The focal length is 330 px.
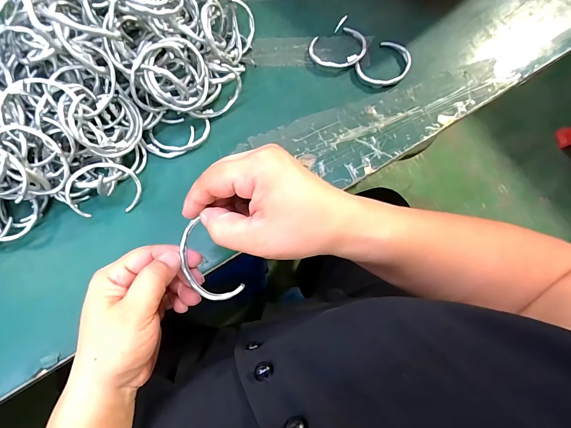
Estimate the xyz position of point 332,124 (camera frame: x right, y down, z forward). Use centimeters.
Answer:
(5.0, -10.2, 37.9)

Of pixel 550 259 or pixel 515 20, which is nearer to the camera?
pixel 550 259

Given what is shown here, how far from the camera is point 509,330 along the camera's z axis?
0.613 ft

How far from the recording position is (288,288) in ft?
3.193

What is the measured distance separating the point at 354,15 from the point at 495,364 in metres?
0.413

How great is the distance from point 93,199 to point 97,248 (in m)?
0.053

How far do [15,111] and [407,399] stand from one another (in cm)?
36.5

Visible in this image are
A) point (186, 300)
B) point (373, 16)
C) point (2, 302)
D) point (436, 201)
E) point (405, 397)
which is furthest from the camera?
point (436, 201)

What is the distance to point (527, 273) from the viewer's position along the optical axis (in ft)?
0.838

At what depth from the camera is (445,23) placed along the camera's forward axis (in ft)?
1.424

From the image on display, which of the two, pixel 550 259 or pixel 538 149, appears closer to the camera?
pixel 550 259

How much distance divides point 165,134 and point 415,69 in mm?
301

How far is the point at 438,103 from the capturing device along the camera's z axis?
0.400 meters

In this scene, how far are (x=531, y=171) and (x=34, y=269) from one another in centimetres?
146.7

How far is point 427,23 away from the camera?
1.409 feet

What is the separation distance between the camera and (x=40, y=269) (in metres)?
0.303

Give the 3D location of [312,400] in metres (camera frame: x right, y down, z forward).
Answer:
(0.012, 0.094, 0.168)

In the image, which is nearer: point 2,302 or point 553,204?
point 2,302

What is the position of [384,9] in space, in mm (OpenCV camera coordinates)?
(123, -260, 434)

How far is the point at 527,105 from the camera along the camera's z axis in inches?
50.25

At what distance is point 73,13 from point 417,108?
367mm

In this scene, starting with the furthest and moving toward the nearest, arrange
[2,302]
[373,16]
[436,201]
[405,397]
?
1. [436,201]
2. [373,16]
3. [2,302]
4. [405,397]

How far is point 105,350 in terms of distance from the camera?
19.7 centimetres
